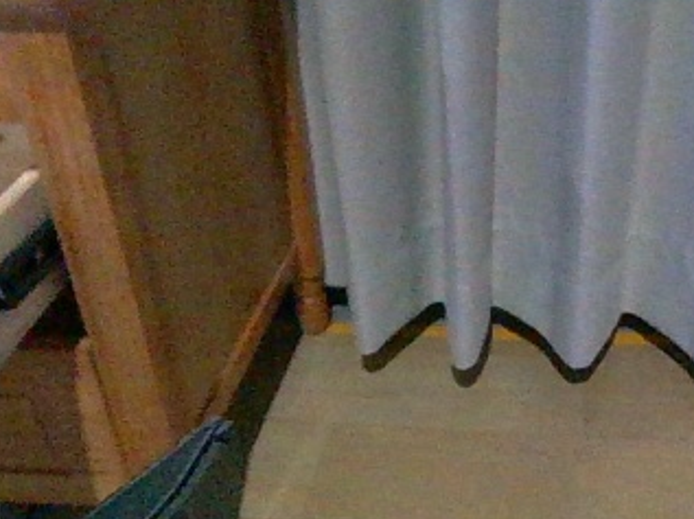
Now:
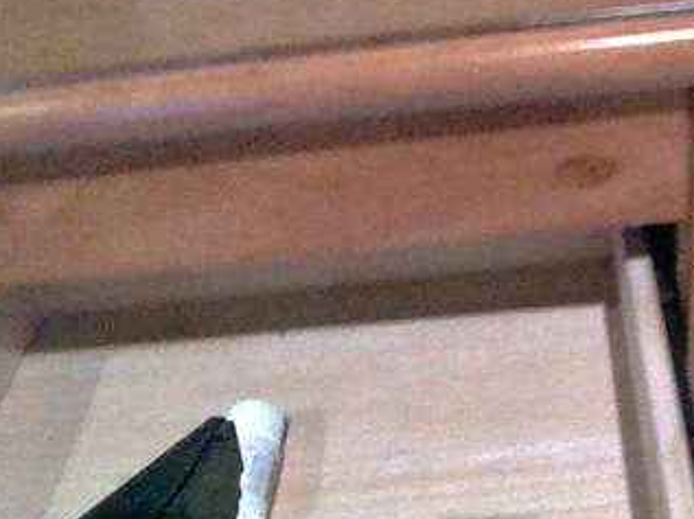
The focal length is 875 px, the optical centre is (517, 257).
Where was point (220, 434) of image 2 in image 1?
on the gripper
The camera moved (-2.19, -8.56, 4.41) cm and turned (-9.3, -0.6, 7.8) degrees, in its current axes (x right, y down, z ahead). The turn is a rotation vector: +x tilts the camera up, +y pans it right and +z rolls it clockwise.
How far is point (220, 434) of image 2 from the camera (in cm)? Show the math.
Match in image 1: it moves with the camera, so can't triangulate
Depth by eye ≈ 9.6 cm
